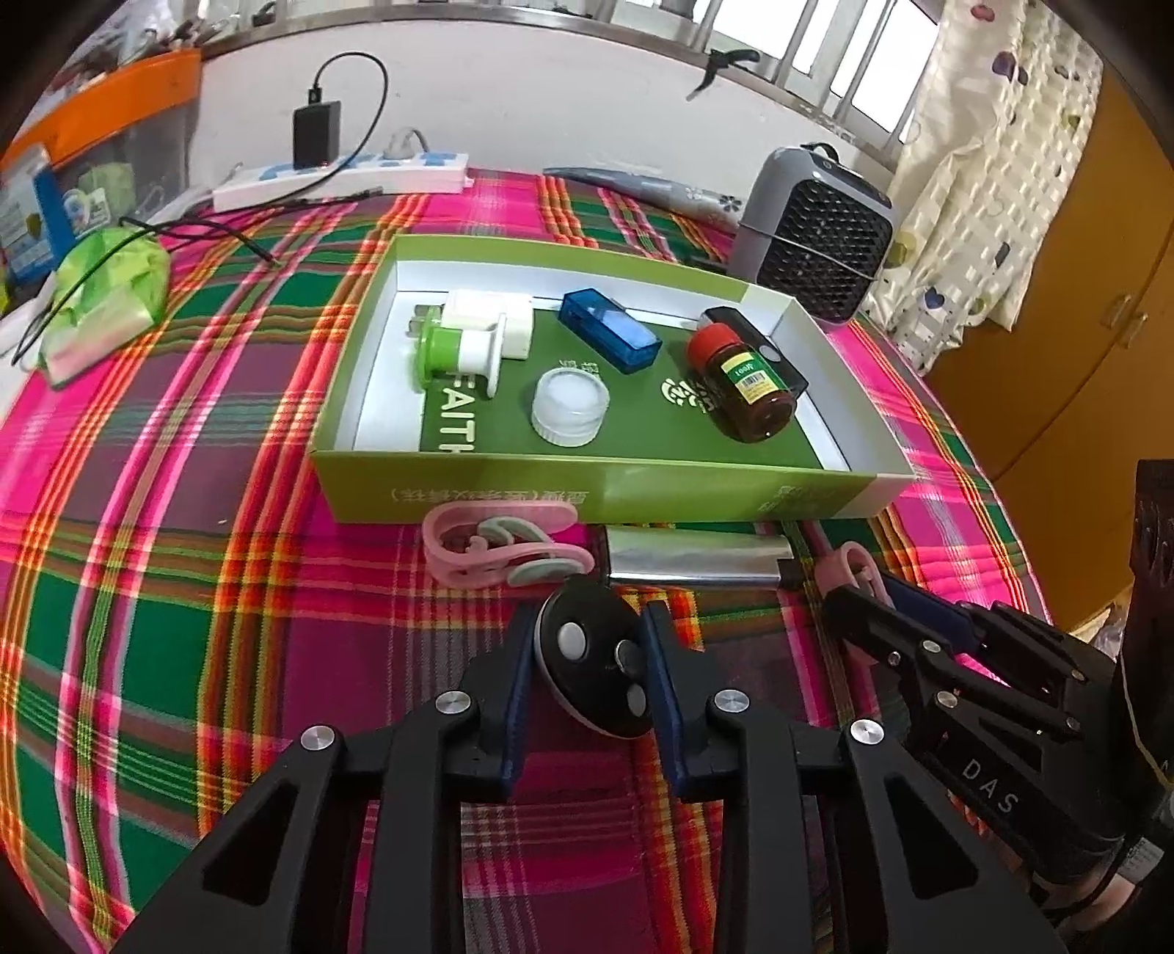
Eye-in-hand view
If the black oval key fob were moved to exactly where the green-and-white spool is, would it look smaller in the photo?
Yes

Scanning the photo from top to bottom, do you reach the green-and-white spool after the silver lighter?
No

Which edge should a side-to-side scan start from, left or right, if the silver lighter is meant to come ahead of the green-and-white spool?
Right

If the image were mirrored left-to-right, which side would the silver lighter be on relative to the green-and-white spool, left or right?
Left

